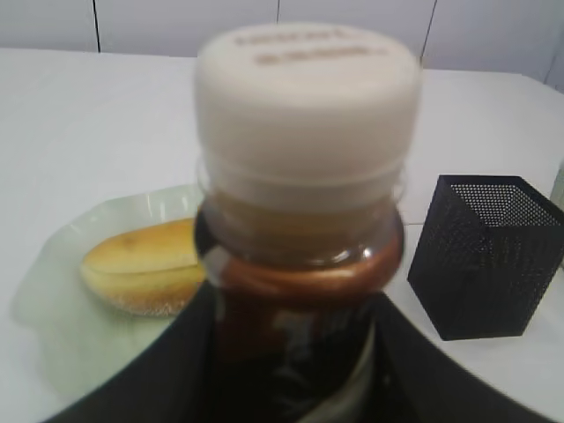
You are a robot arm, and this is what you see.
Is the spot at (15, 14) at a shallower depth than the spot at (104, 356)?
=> No.
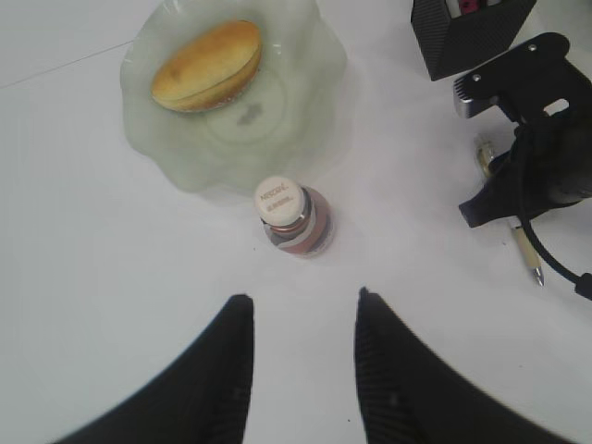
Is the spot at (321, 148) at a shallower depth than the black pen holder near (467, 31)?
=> No.
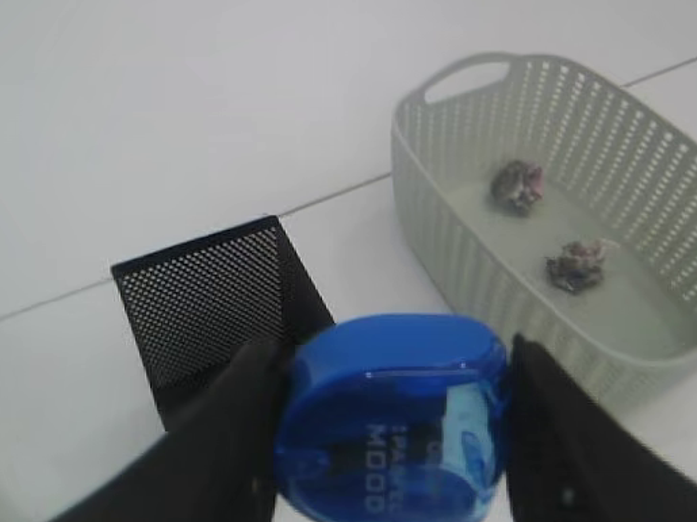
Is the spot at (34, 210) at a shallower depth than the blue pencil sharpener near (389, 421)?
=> No.
